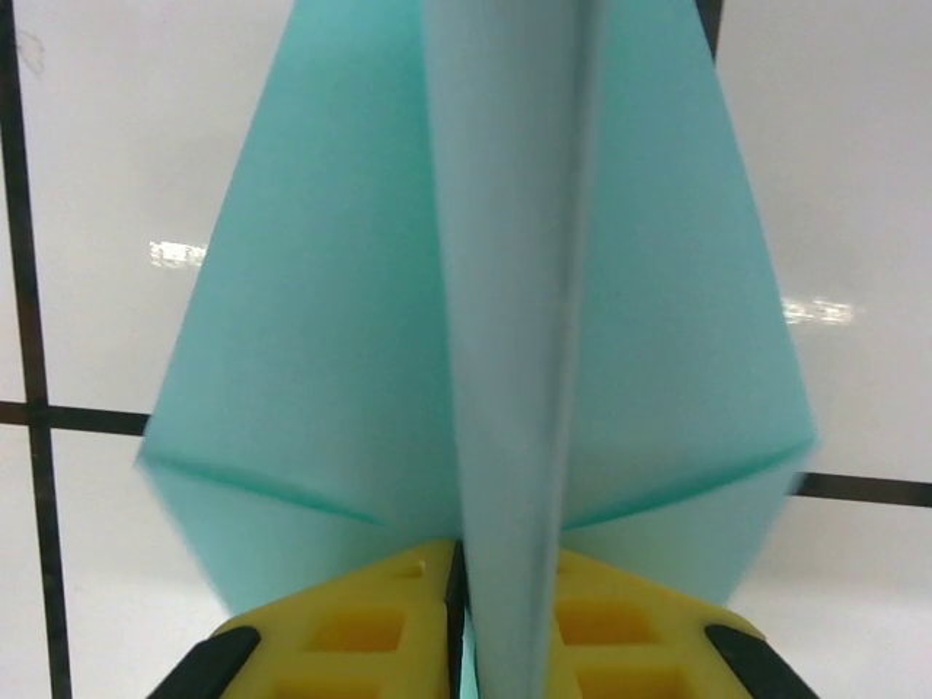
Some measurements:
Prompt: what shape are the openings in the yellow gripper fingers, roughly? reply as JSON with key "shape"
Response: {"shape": "rectangular"}

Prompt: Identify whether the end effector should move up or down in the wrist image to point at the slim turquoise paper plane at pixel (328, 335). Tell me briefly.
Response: Up, in the camera frame.

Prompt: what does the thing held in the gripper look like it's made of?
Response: It looks like it's made of folded paper.

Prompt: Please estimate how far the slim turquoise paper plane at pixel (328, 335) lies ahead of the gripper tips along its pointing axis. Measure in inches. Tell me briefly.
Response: Close to 0.4 inches.

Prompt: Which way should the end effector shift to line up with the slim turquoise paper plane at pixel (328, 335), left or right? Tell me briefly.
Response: Left!

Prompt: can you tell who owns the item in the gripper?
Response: No, the photo doesn't show who owns it.

